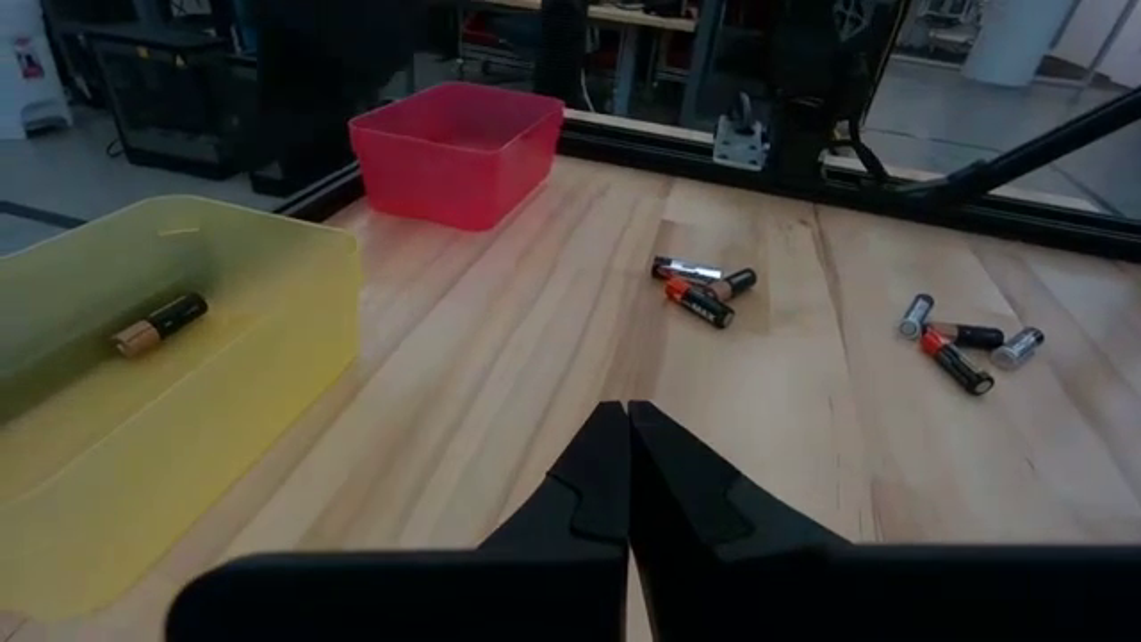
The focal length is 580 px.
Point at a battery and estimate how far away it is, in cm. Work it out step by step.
Pixel: (687, 295)
Edges: (667, 281), (732, 321)
Apparent size = sqrt((732 - 667)^2 + (321 - 281)^2) = 76 px
Physical size: about 5.2 cm
Distance = focal length * physical size / apparent size = 580 * 5.2 / 76 = 39.7 cm
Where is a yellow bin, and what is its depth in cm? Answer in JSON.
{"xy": [132, 436], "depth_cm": 17.9}
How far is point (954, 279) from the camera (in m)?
0.469
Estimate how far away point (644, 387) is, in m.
0.319
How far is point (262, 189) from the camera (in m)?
2.382
